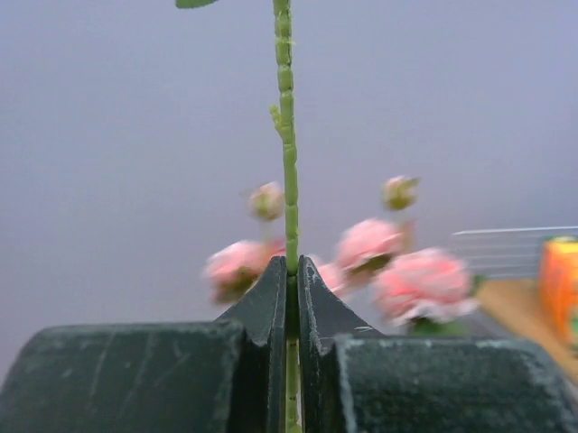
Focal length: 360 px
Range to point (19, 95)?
456 millimeters
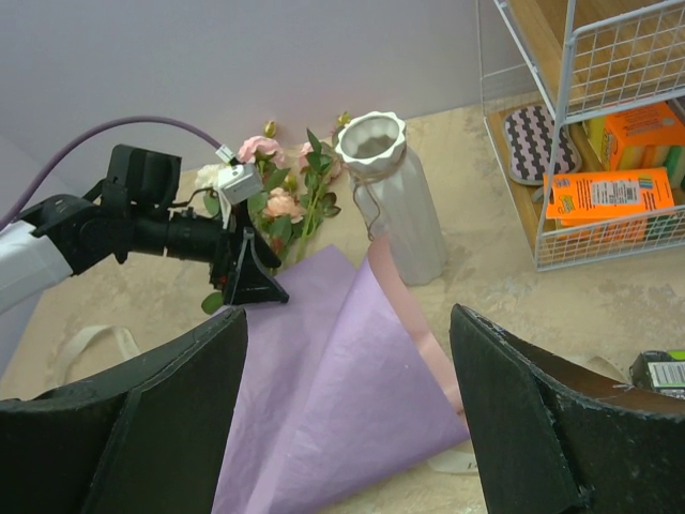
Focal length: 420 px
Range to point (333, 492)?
417 millimeters
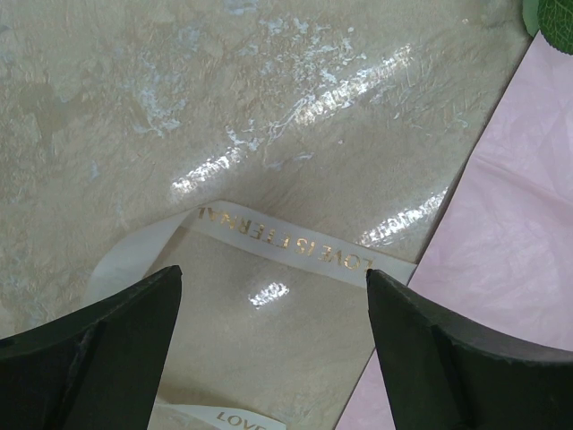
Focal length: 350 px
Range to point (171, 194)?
210 millimeters
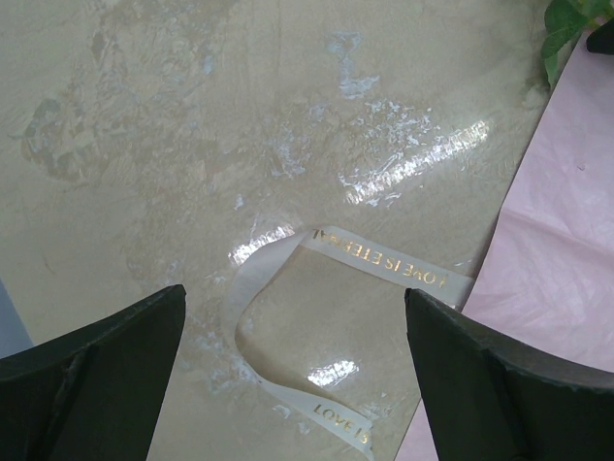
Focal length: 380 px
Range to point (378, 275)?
303 millimeters
